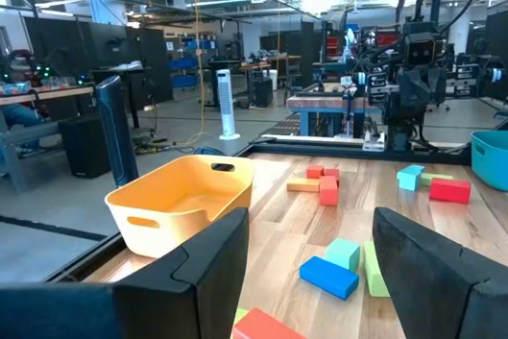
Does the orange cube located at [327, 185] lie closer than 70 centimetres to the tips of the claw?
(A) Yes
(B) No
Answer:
A
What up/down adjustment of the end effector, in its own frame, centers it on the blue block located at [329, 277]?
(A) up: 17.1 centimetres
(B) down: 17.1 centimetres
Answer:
B
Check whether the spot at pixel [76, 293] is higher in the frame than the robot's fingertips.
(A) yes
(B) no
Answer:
B
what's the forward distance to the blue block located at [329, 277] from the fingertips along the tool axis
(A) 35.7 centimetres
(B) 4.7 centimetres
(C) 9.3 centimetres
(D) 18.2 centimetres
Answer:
D
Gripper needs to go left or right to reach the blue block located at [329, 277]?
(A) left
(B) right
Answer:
B
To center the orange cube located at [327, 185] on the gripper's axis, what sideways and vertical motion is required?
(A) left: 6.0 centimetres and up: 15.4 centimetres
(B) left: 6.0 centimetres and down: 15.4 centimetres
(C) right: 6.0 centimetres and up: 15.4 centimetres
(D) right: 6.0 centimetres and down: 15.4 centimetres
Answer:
D
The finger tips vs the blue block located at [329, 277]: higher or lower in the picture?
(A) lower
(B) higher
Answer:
B
